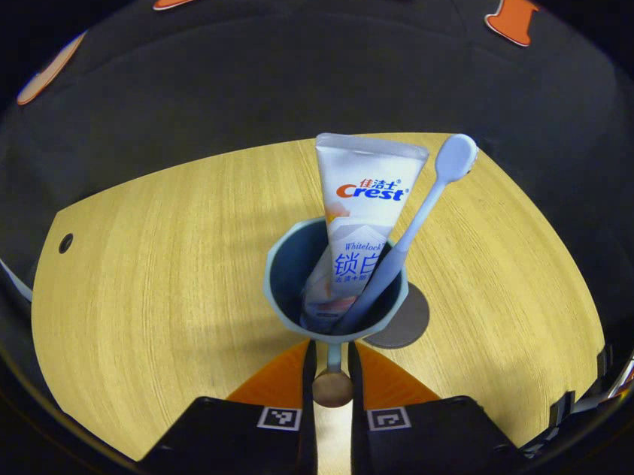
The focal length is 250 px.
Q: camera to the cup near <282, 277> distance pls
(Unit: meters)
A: Close to 0.144 m.
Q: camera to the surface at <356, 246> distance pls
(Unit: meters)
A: Close to 0.106 m.
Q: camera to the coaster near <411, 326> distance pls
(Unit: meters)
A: Close to 0.219 m.
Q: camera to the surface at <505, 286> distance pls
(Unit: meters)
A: Close to 0.239 m.
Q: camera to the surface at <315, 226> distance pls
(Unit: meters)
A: Close to 0.144 m.
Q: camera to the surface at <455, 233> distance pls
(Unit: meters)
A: Close to 0.295 m.
